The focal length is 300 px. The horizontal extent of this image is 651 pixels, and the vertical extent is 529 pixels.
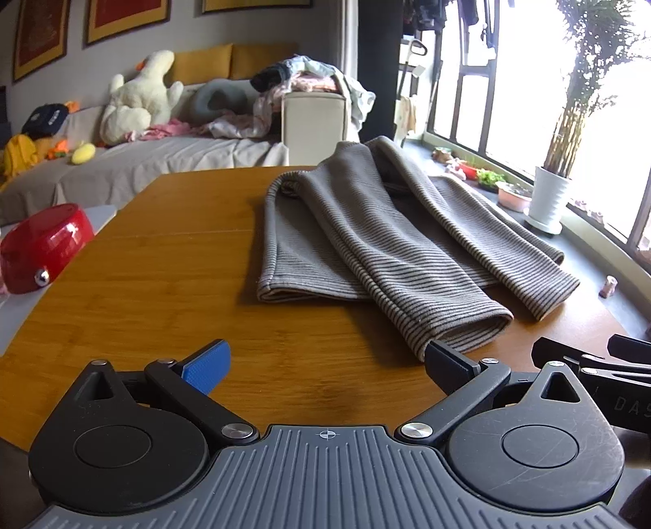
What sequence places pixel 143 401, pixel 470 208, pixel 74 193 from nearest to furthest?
1. pixel 143 401
2. pixel 470 208
3. pixel 74 193

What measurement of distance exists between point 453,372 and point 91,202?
1486 millimetres

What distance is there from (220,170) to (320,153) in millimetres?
672

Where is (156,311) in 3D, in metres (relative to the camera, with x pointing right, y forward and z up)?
(-0.135, 0.214, -0.034)

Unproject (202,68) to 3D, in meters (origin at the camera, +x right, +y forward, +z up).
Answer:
(-0.732, 1.416, 1.187)

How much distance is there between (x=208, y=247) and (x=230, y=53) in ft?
5.809

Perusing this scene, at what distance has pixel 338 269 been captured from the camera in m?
0.259

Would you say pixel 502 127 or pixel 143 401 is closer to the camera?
pixel 143 401

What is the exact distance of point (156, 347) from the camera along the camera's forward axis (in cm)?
18.3

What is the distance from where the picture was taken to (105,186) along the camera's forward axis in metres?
1.028

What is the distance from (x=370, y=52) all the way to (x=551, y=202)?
4.747ft

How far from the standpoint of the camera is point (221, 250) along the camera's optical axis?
0.963 ft

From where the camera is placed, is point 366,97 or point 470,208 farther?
point 366,97

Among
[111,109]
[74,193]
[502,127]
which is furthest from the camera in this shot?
[502,127]

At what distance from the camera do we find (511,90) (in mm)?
2153

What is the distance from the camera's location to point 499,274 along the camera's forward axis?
0.815 feet

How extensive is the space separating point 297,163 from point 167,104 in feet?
2.977

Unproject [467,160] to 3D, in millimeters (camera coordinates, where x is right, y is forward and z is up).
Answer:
(1565, 2967, 1193)

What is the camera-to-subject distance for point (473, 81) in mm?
2724

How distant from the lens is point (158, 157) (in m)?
1.046

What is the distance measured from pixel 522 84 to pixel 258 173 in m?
2.858

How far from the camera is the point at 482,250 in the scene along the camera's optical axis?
274 millimetres

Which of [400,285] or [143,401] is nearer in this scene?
[143,401]
